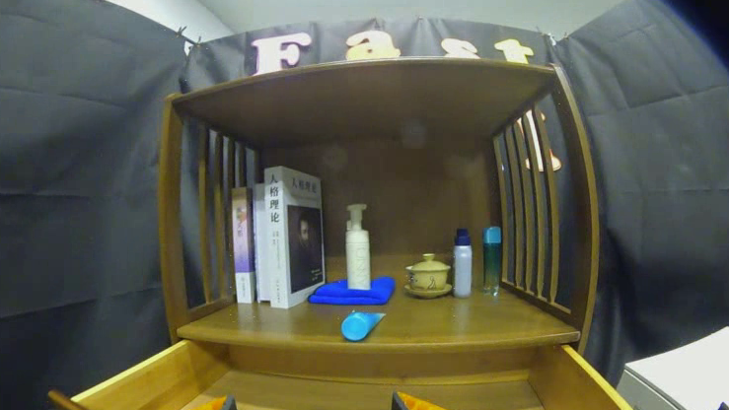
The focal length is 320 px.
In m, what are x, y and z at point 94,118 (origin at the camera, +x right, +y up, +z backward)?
(-0.837, 0.387, -0.747)

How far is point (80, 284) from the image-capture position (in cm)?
60.8

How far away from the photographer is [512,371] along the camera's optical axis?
0.38 meters

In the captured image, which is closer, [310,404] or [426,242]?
[310,404]

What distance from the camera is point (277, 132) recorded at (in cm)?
61.1

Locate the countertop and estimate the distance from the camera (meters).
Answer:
(459,321), 0.396 meters

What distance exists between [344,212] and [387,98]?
317 millimetres

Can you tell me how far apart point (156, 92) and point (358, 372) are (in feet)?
4.36

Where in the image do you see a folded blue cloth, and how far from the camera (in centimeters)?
[349,297], 52.5 centimeters

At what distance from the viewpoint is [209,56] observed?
1369 millimetres

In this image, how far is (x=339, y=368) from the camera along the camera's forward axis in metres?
0.41

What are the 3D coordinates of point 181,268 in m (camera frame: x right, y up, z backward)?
(-0.248, -0.092, -0.380)

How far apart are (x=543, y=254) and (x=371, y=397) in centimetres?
36.3

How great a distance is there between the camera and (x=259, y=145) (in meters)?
0.68

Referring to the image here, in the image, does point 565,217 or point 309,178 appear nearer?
point 309,178

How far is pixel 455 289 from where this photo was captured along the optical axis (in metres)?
0.55

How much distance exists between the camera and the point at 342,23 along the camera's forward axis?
1.39 meters

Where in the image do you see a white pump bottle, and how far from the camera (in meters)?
(356, 249), 0.585 meters

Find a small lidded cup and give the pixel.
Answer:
(428,277)

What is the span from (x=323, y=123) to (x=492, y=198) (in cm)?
39.8

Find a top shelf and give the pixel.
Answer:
(360, 88)

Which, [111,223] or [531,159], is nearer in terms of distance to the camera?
[531,159]
